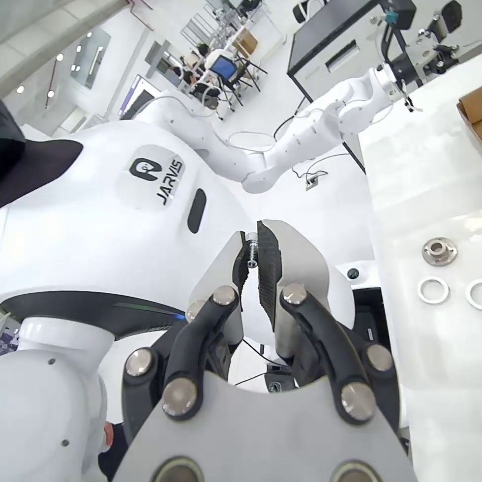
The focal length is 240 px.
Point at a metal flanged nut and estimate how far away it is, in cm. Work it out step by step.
Pixel: (440, 252)
Edges: (439, 237), (439, 266)
Apparent span = 266 - 237 = 29 px
Real span ≈ 5.2 cm
Depth = focal length · real span / apparent span = 240 · 5.2 / 29 = 43.0 cm
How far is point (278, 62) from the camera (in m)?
3.435
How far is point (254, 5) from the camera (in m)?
3.793
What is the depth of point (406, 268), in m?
0.456
